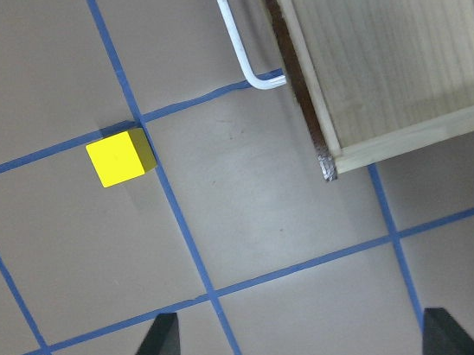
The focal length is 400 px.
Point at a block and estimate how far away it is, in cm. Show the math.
Pixel: (121, 157)
Edge pixels: (94, 167), (150, 146)
Size in the image = sqrt((150 - 94)^2 + (167 - 146)^2) = 60 px
Physical size ≈ 6.5 cm
Distance from the camera = focal length * physical size / size in the image = 400 * 6.5 / 60 = 43.3 cm
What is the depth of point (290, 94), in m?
0.465
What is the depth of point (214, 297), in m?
0.513
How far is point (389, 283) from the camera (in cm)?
50.7
